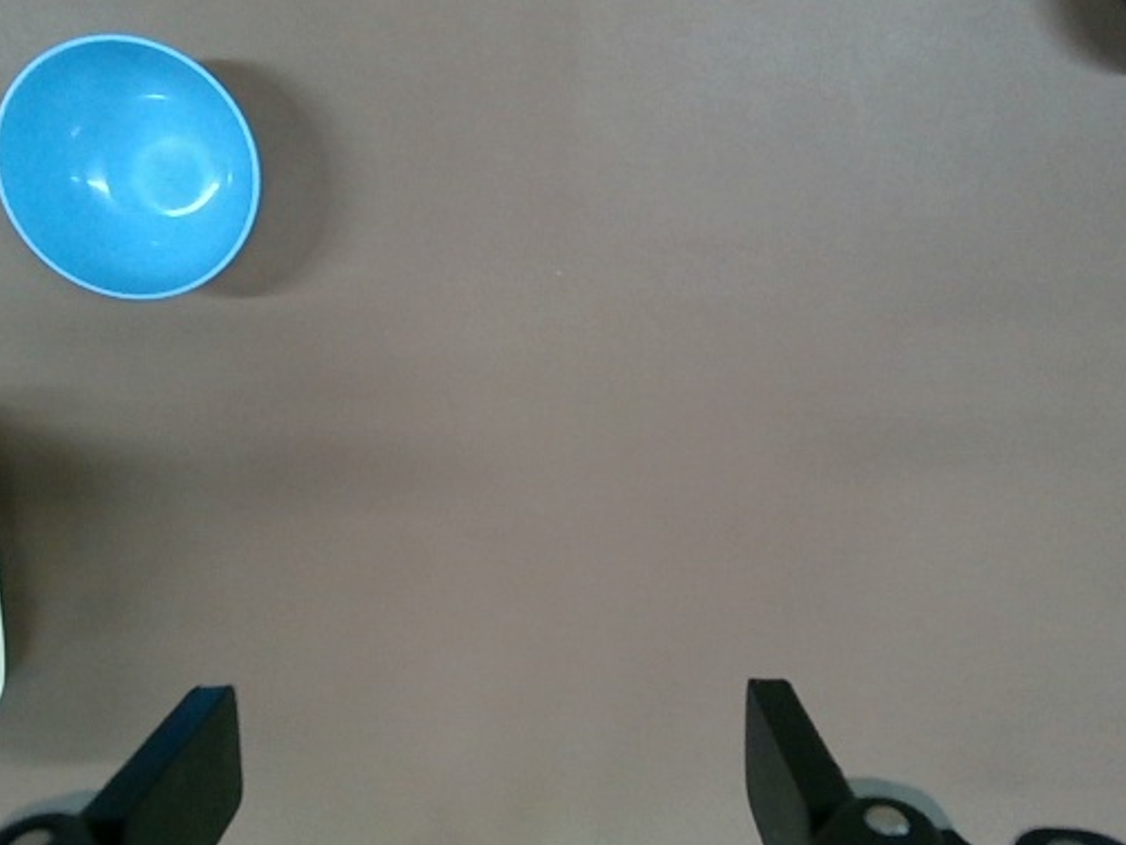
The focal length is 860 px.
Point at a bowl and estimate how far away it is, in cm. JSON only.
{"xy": [124, 149], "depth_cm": 48.4}
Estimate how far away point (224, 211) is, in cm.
48.3
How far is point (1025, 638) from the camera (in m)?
0.610
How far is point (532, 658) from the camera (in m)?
0.590
